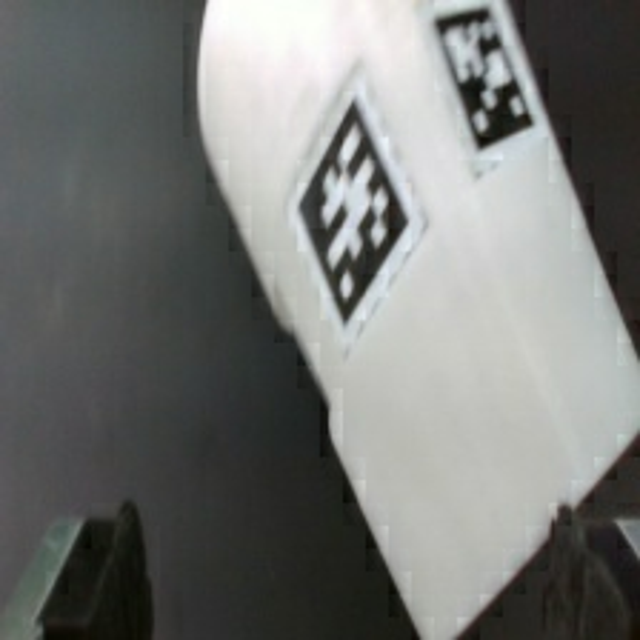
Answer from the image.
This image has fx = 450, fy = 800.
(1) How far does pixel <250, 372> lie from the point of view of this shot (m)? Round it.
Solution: Around 0.17 m.
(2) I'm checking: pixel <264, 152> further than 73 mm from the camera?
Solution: yes
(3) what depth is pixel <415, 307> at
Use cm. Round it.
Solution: I'd say 9 cm.
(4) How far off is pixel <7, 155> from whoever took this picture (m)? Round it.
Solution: Estimated at 0.23 m.
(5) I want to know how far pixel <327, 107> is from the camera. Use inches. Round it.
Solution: The camera is 4 in from pixel <327, 107>.
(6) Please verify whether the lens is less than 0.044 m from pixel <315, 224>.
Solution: no
